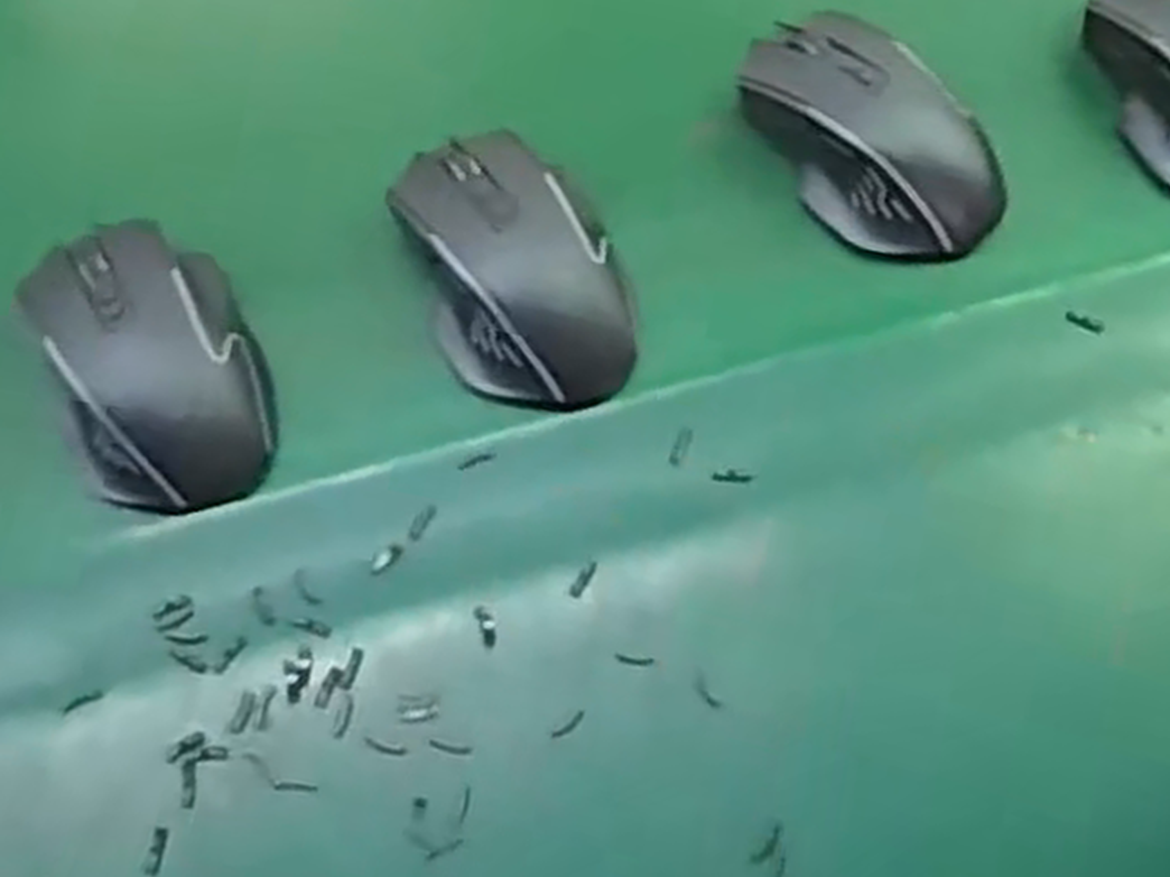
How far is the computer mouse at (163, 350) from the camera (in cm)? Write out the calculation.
Endpoints: (98, 227), (220, 507)
True size ≈ 11.0 cm
Size in pixels = √((220 - 98)² + (507 - 227)²) = 305 px
Focal length ≈ 1340 px
Depth = focal length × true size / size in pixels = 1340 × 11.0 / 305 = 48.3 cm
